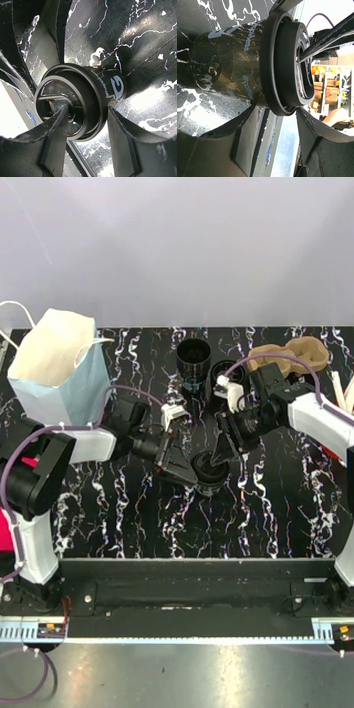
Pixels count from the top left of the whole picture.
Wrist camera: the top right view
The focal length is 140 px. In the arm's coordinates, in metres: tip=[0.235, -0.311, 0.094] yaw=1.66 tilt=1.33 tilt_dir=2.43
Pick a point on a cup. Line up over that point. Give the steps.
Cup: at (223, 62)
Going straight down, the gripper lands at: (213, 101)
Error right in the image ≈ -0.041 m (as if seen from straight overhead; perspective puts the point's pixel right of the landing spot)
Error up in the image ≈ 0.044 m
Image right, in the arm's axes = (cos(yaw), sin(yaw)) = (cos(1.66), sin(1.66)) = (-0.089, 0.996)
Image up, in the arm's axes = (-sin(yaw), cos(yaw)) = (-0.996, -0.089)
Move = error right × image right + error up × image up = -0.041 × (-0.089, 0.996) + 0.044 × (-0.996, -0.089) = (-0.040, -0.045) m
New position = tip + move = (0.235, -0.311) + (-0.040, -0.045) = (0.195, -0.356) m
Distance to move = √((-0.040)² + (-0.045)²) = 0.060 m
Lined up to begin with (within 0.02 m)? 0.060 ≥ 0.02, so no
